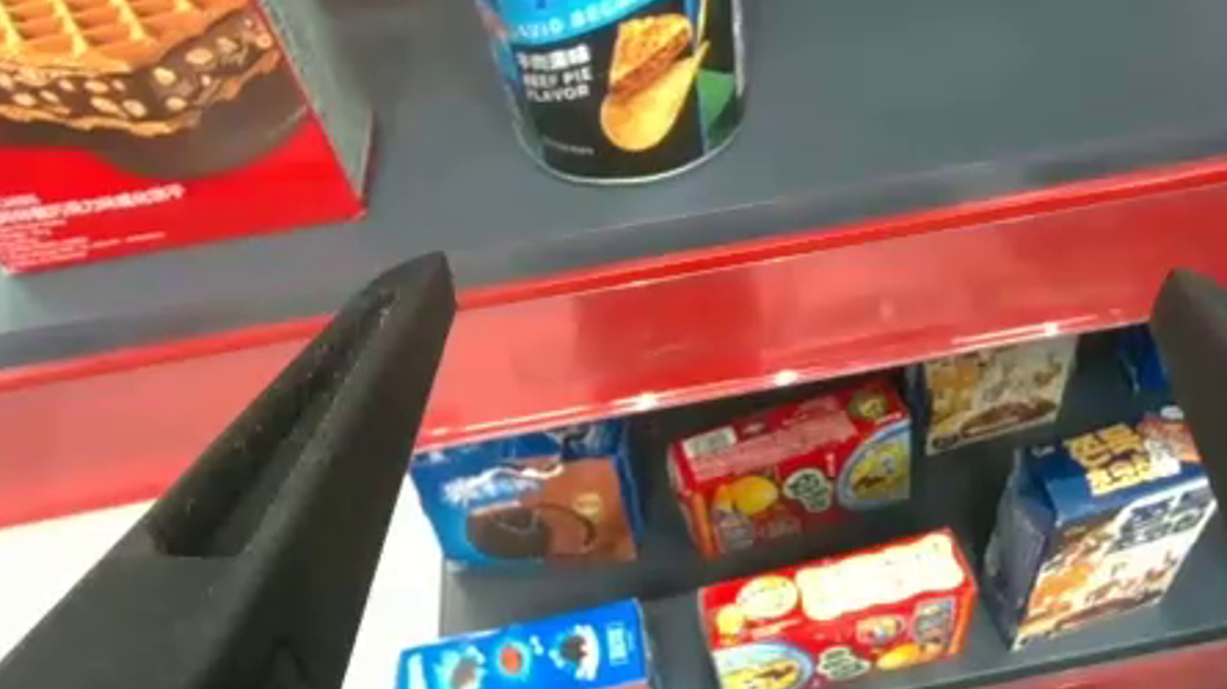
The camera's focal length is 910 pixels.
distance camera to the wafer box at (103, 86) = 19.3 centimetres
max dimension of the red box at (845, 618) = 14.1 centimetres
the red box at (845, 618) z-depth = 46.8 centimetres
